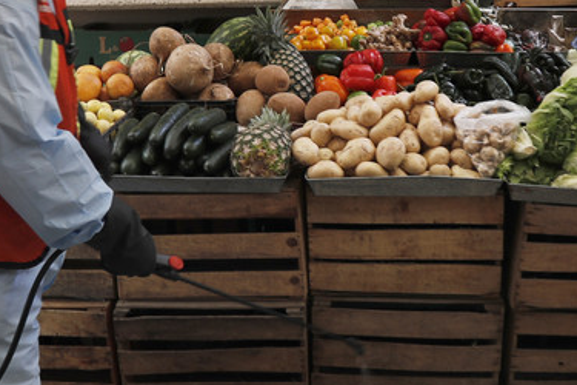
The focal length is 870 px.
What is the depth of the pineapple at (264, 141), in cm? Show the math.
Edges: (267, 106), (267, 177)
True size ~ 28.9 cm
Apparent size = 177 - 106 = 71 px
Depth = focal length * true size / apparent size = 870 * 28.9 / 71 = 354.1 cm
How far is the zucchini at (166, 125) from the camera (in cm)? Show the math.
Edges: (181, 102), (146, 158)
True size ~ 28.7 cm
Apparent size = sqrt((181 - 146)**2 + (158 - 102)**2) = 66 px
Depth = focal length * true size / apparent size = 870 * 28.7 / 66 = 378.3 cm
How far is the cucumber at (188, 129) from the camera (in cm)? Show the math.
Edges: (164, 153), (222, 109)
True size ~ 31.5 cm
Apparent size = sqrt((222 - 164)**2 + (153 - 109)**2) = 73 px
Depth = focal length * true size / apparent size = 870 * 31.5 / 73 = 375.4 cm
